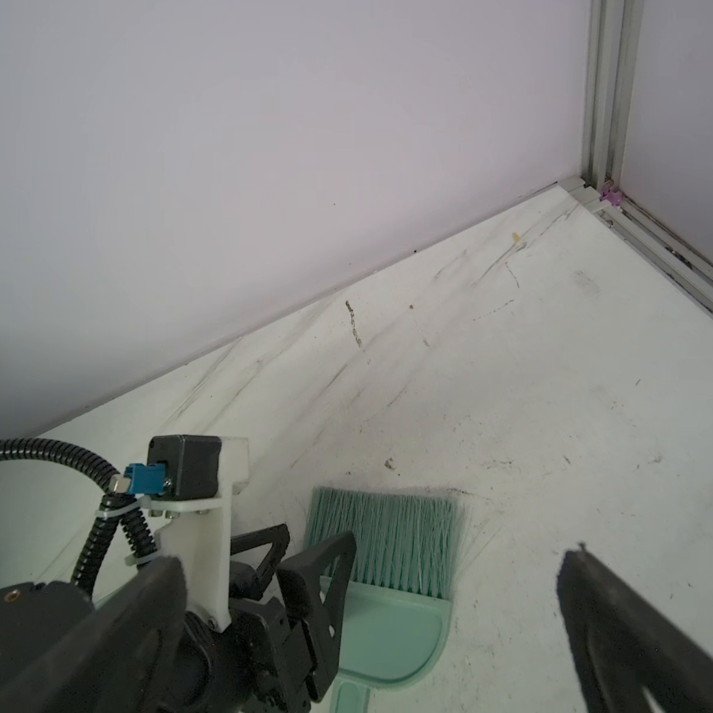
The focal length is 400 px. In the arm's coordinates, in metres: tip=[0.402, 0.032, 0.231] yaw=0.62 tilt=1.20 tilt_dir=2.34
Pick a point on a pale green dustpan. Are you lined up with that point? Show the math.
Pale green dustpan: pixel (395, 625)
Where the gripper would land if lowered straight down: (488, 657)
Gap right in the picture ≈ -0.059 m
Gap up in the picture ≈ 0.019 m
Picture right, in the arm's axes = (cos(yaw), sin(yaw)) = (cos(0.62), sin(0.62)) = (0.814, 0.581)
Picture up, in the arm's axes = (-sin(yaw), cos(yaw)) = (-0.581, 0.814)
Move = gap right · picture right + gap up · picture up = -0.059 · (0.814, 0.581) + 0.019 · (-0.581, 0.814) = (-0.059, -0.019) m
New position = tip + move = (0.402, 0.032) + (-0.059, -0.019) = (0.343, 0.013) m
Distance to move = √((-0.059)² + (-0.019)²) = 0.062 m
Lined up (within 0.02 m)? 0.062 ≥ 0.02, so no
